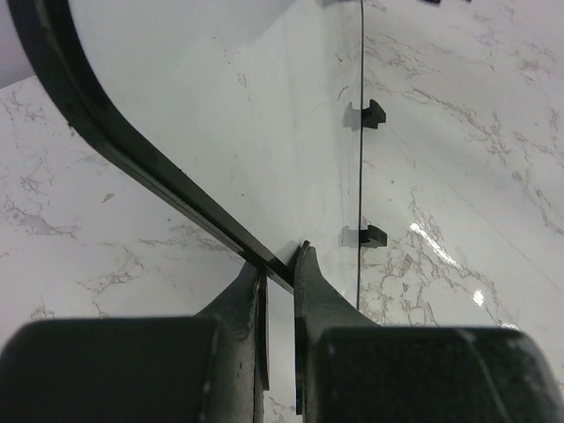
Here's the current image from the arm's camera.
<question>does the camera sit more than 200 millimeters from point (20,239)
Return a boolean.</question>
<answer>true</answer>
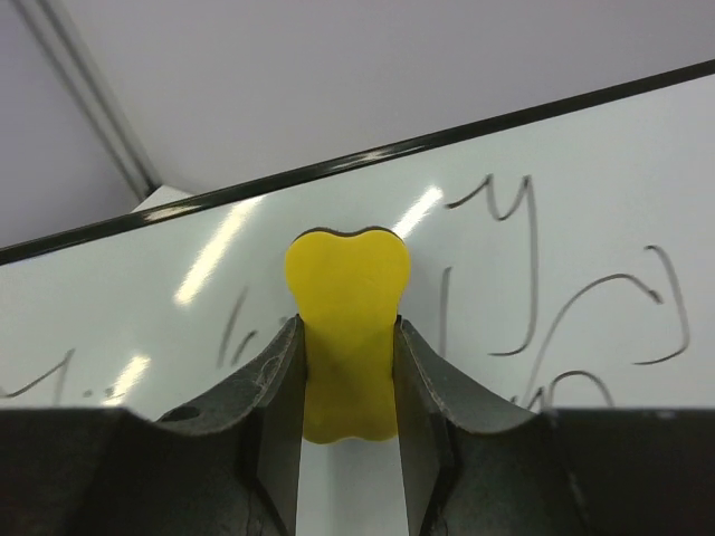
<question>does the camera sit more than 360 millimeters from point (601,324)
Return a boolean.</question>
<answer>false</answer>
